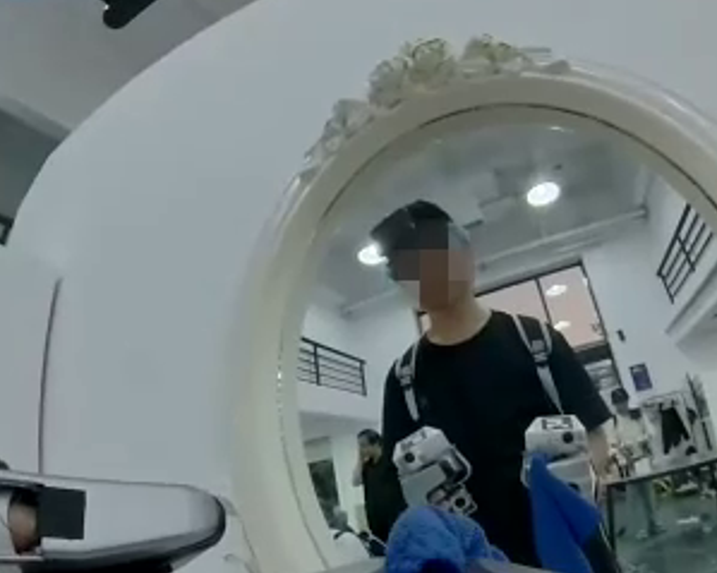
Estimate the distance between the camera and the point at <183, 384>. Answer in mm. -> 493 millimeters
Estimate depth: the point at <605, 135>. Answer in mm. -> 302 millimeters
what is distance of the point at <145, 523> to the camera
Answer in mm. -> 126 millimeters
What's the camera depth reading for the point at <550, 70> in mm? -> 313 millimeters
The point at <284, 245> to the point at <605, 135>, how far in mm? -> 347 millimeters
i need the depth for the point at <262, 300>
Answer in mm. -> 397 millimeters
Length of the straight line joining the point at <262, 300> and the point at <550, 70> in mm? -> 371 millimeters
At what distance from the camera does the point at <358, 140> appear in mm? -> 418 millimeters
